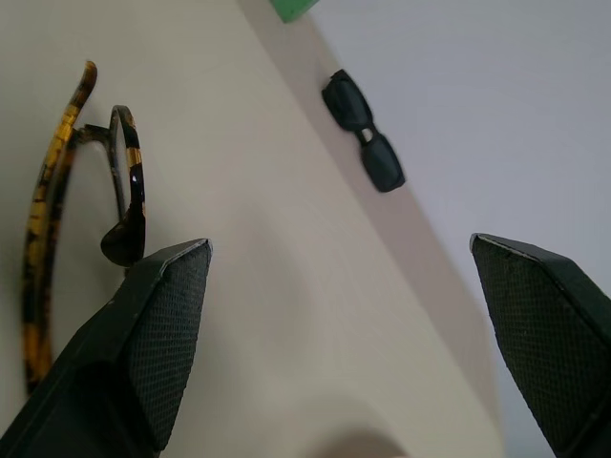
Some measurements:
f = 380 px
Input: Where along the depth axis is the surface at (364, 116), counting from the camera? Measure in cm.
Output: 47.4 cm
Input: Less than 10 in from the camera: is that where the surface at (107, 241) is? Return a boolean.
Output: true
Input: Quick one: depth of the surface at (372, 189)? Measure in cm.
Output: 52.5 cm
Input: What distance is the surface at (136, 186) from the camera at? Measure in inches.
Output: 4.6 in
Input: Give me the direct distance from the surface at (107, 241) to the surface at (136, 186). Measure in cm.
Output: 2.0 cm
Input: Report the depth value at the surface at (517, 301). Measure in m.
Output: 0.080 m
